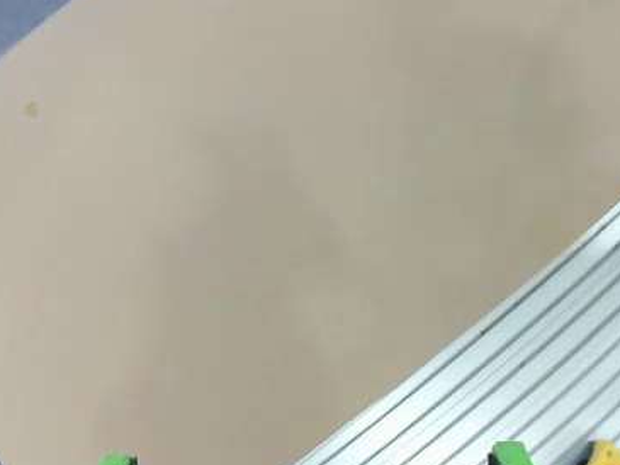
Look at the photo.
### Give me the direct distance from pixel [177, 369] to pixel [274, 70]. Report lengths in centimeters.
32.8 cm

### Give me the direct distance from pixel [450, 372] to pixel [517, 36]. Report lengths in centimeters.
39.3 cm

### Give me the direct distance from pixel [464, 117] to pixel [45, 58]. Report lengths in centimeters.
49.3 cm

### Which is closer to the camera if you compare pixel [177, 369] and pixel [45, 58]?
Pixel [177, 369]

